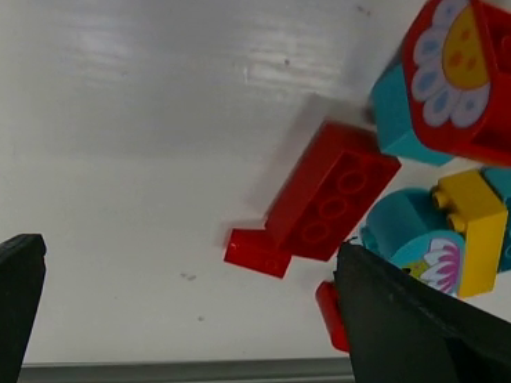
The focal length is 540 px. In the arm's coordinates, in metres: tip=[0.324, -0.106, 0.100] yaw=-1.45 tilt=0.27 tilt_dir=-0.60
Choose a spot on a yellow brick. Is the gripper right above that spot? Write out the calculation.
Yellow brick: pixel (477, 213)
Where the gripper would land: (156, 95)
Gap right in the image ~ 0.145 m
Gap up in the image ~ -0.061 m
Image right, in the arm's axes = (cos(yaw), sin(yaw)) = (cos(-1.45), sin(-1.45)) = (0.121, -0.993)
Image up, in the arm's axes = (-sin(yaw), cos(yaw)) = (0.993, 0.121)
Move = gap right * image right + gap up * image up = 0.145 * (0.121, -0.993) + (-0.061) * (0.993, 0.121) = (-0.043, -0.151) m
Goal = tip + move = (0.324, -0.106) + (-0.043, -0.151) = (0.281, -0.257) m
Distance to move = sqrt((-0.043)**2 + (-0.151)**2) = 0.157 m
Lined up (within 0.02 m)? 0.157 >= 0.02, so no
